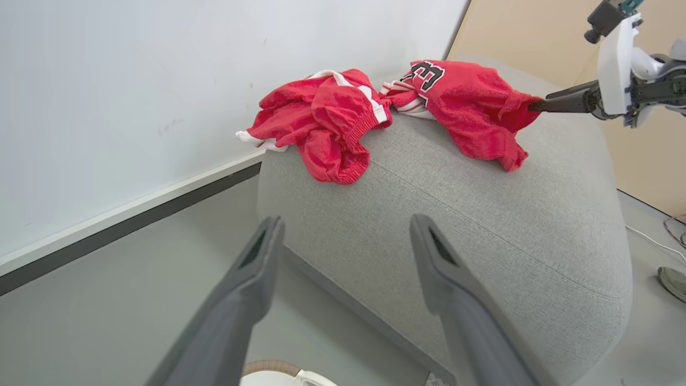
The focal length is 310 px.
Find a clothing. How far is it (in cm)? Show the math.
Pixel: (455, 92)
Opposite edges: (448, 131), (488, 67)
Size in pixels = √((488 - 448)² + (131 - 67)²) = 75 px
Real size ≈ 10.0 cm
Distance = focal length · real size / size in pixels = 310 · 10.0 / 75 = 41.3 cm
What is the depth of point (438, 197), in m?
0.408
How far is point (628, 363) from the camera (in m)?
0.668
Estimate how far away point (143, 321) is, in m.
0.510
